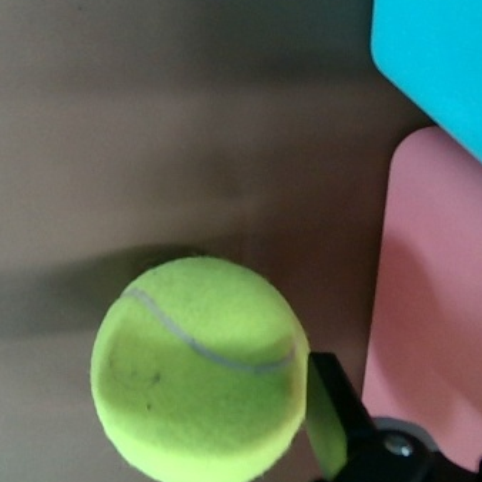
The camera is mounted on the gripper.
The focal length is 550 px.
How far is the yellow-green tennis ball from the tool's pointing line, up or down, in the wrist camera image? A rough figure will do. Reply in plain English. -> In the gripper frame, the vertical correction needed to align with the yellow-green tennis ball is 1 cm up.
